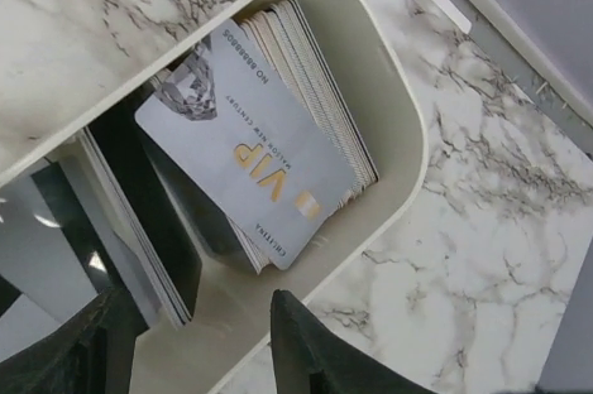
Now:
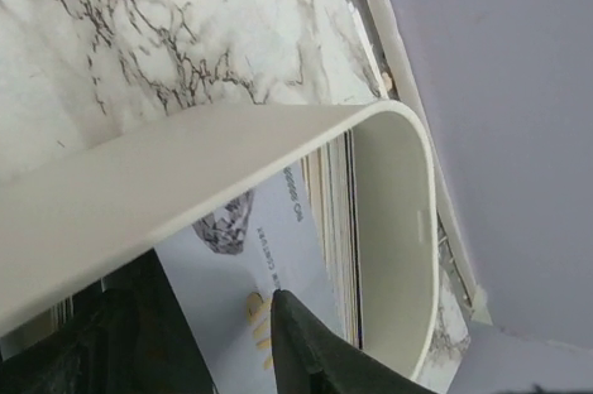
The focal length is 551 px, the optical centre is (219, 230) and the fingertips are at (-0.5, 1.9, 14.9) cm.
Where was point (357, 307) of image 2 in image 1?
[360, 147]
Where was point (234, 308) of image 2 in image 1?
[225, 157]
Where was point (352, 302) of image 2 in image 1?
[354, 144]
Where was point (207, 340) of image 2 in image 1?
[207, 182]
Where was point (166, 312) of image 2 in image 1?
[161, 163]
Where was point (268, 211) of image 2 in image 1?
[231, 81]
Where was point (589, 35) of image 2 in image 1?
out of view
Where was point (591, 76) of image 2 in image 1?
out of view
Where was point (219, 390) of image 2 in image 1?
[234, 220]
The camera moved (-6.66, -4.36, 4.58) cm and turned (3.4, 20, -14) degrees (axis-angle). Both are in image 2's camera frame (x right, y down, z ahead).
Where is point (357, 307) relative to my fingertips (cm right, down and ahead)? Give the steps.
Match in image 1: (360, 147)
Lens distortion: small
Without the rotation = (360, 147) rotated by (-3.4, -20, 14) degrees = (177, 194)
Parallax in x = 177 − 357 = -180 px
Pixels from centre = 177 − 219 = -42 px
Depth = (focal length × move right − pixels from centre × move ahead) ÷ parallax = (551 × (-6.66) − (-42) × 4.58) ÷ (-180) = (-3669.66 − (-192.36)) ÷ (-180) = -3477.3 ÷ (-180) = 19.3 cm
Right of the camera = (x − centre x) × depth ÷ focal length = (357 − 219) × 19.3 ÷ 551 = 4.8 cm
Down from the camera = (y − centre y) × depth ÷ focal length = (307 − 230) × 19.3 ÷ 551 = 2.7 cm
Offset = (right, down, depth) − fingertips = (4.8, 2.7, 19.3) − (-0.5, 1.9, 14.9) = (5.3, 0.8, 4.4) cm
Is that point where the fingertips would close? no
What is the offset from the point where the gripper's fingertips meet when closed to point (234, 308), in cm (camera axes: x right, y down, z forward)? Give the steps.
Match in image 1: (225, 157)
Lens distortion: small
Without the rotation = (225, 157) rotated by (-3.4, -20, 14) degrees = (43, 166)
Parallax in x = 43 − 234 = -191 px
Pixels from centre = 43 − 219 = -176 px
Depth = (focal length × move right − pixels from centre × move ahead) ÷ parallax = (551 × (-6.66) − (-176) × 4.58) ÷ (-191) = (-3669.66 − (-806.08)) ÷ (-191) = -2863.58 ÷ (-191) = 15.0 cm
Right of the camera = (x − centre x) × depth ÷ focal length = (234 − 219) × 15.0 ÷ 551 = 0.4 cm
Down from the camera = (y − centre y) × depth ÷ focal length = (308 − 230) × 15.0 ÷ 551 = 2.1 cm
Offset = (right, down, depth) − fingertips = (0.4, 2.1, 15.0) − (-0.5, 1.9, 14.9) = (0.9, 0.2, 0.1) cm
Is that point where the fingertips would close? yes
